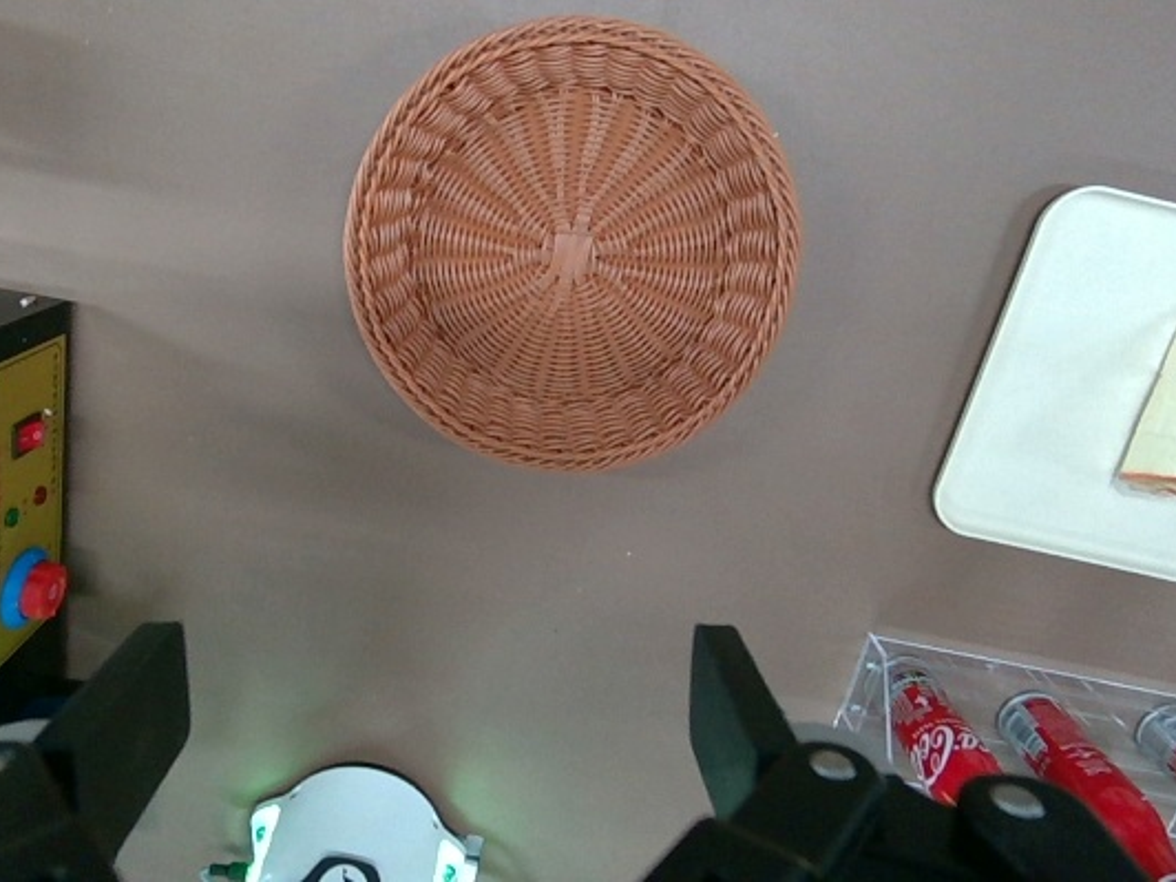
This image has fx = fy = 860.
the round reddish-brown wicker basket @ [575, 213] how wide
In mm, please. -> 287
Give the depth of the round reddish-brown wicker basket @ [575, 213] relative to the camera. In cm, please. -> 58.8
